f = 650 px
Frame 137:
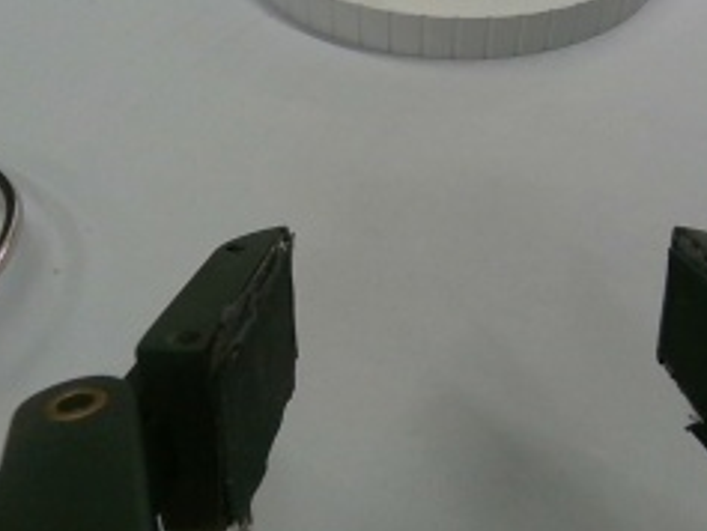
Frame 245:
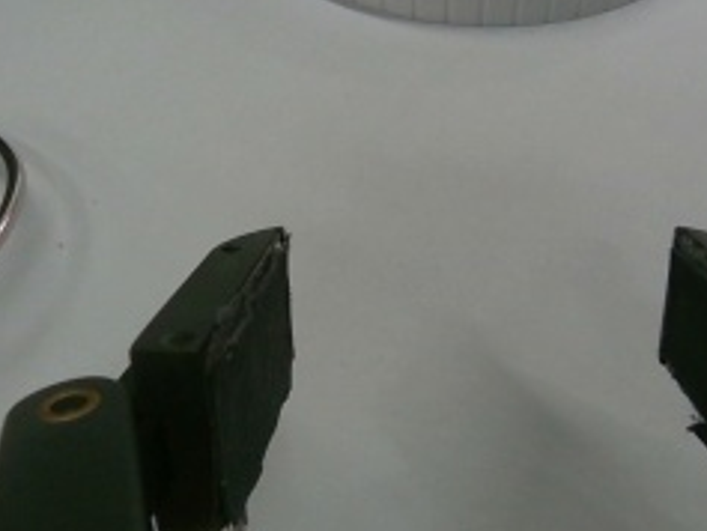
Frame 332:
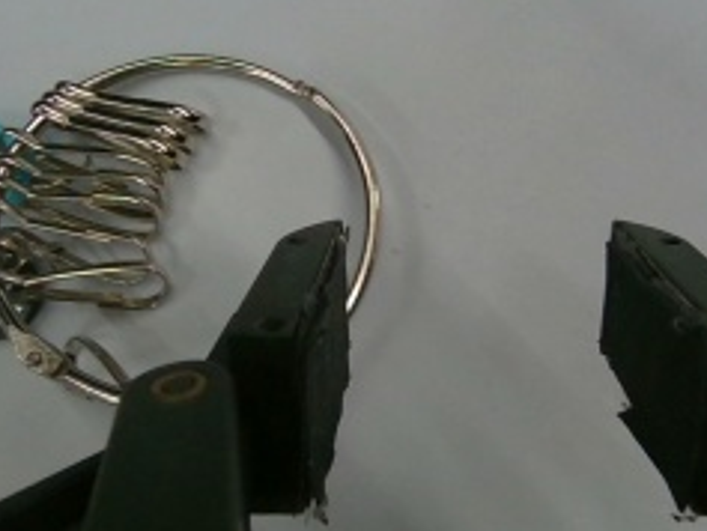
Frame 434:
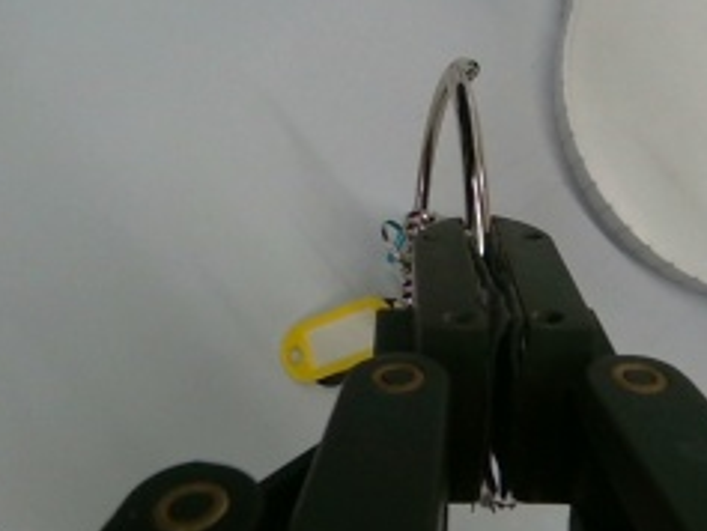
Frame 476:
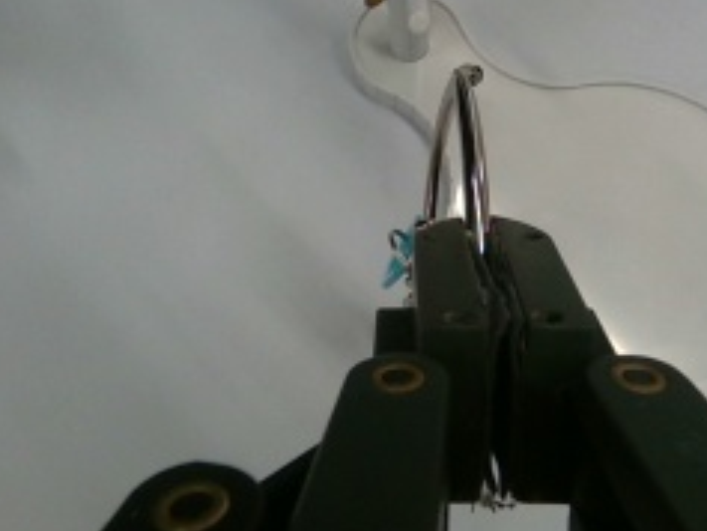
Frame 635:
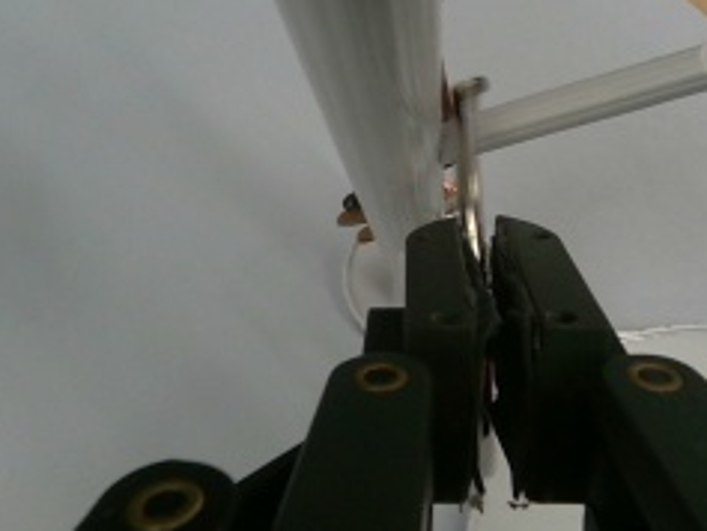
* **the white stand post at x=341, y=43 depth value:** 3.0 in
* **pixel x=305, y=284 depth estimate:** 10.4 in
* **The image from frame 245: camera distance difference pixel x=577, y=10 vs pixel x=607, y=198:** 1.4 in
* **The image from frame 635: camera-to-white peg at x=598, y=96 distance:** 4.0 in
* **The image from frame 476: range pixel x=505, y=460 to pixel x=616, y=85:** 10.7 in
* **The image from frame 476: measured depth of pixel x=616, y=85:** 12.0 in
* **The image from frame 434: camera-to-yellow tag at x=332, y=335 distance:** 9.8 in
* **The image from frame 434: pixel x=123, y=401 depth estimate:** 10.1 in
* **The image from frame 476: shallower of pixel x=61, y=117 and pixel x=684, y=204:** Pixel x=684, y=204
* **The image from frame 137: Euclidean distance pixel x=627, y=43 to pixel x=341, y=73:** 3.8 in
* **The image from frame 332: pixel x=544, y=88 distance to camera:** 6.3 in
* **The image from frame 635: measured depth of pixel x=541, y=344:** 3.0 in
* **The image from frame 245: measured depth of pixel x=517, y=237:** 6.0 in
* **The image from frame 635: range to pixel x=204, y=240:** 10.8 in
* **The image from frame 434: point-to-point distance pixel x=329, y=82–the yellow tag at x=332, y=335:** 3.9 in
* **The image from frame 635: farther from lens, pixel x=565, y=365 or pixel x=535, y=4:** Pixel x=535, y=4
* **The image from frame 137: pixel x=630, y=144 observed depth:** 7.2 in
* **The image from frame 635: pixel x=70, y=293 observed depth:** 11.0 in
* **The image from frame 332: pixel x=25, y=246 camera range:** 6.1 in
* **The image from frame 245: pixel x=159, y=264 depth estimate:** 6.1 in
